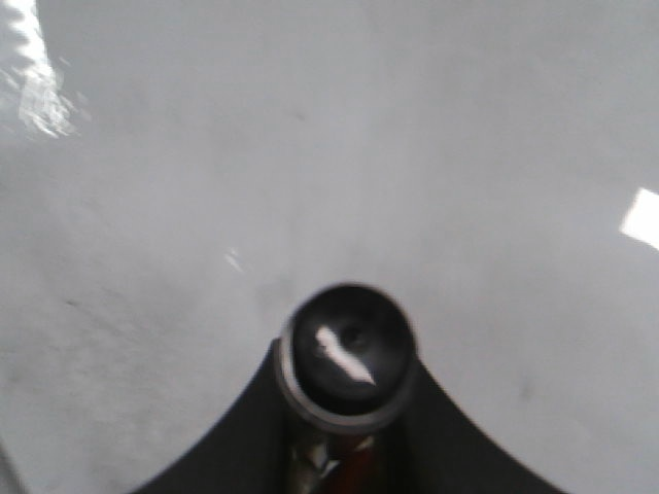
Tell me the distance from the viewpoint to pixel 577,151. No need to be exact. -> Around 21 cm.
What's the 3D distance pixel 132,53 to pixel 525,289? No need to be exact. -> Around 28 cm.
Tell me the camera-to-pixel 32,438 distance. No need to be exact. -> Around 27 cm.
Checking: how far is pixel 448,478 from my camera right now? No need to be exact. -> Around 6 cm.
